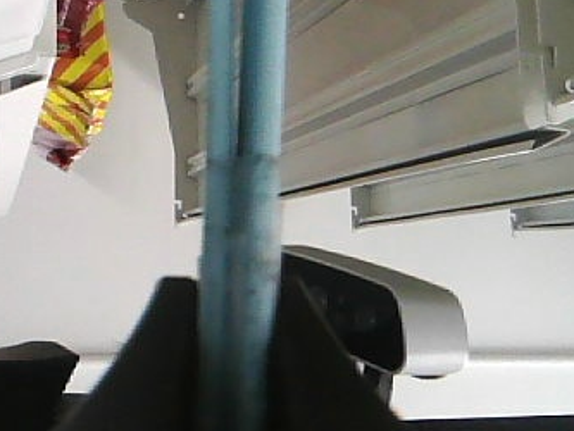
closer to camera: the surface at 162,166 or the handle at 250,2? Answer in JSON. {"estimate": "handle at 250,2"}
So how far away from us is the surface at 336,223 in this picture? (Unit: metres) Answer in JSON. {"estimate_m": 1.499}
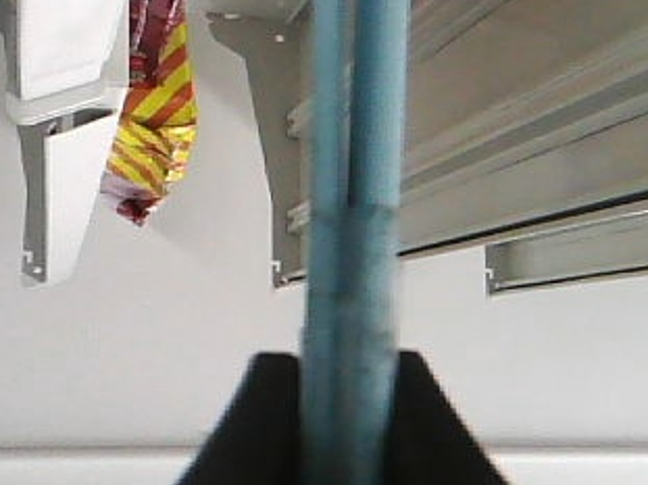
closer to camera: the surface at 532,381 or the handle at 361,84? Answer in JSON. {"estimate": "handle at 361,84"}
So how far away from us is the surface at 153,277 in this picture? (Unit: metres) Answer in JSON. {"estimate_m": 1.391}
